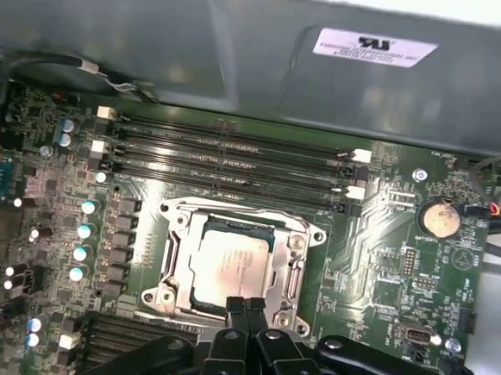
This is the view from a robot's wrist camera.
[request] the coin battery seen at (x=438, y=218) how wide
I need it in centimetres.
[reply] 2.3 cm
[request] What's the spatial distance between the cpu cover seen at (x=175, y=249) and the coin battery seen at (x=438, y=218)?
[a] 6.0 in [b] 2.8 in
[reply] [a]
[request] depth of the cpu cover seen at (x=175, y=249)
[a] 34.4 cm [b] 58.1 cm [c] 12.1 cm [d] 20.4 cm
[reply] [d]
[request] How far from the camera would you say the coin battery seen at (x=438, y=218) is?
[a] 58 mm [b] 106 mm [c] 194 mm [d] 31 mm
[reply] [c]
